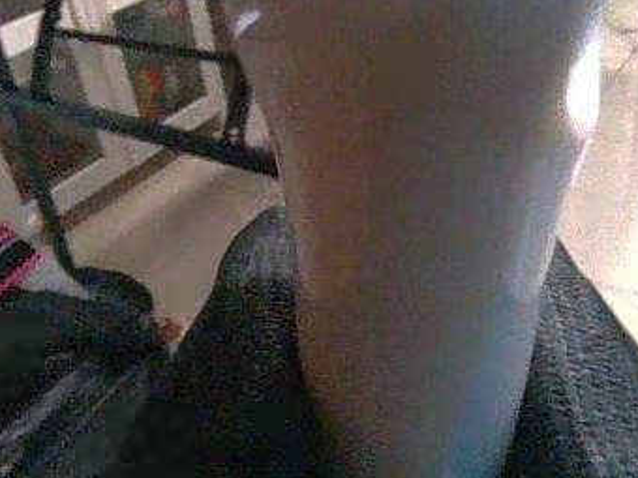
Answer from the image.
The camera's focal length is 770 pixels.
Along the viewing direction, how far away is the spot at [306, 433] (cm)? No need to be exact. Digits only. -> 6
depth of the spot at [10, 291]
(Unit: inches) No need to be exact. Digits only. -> 37
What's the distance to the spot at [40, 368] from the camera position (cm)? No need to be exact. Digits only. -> 89
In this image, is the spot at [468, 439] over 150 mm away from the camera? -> No.
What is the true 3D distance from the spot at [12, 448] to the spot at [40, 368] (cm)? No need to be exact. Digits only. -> 10
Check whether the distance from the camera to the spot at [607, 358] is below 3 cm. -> No.
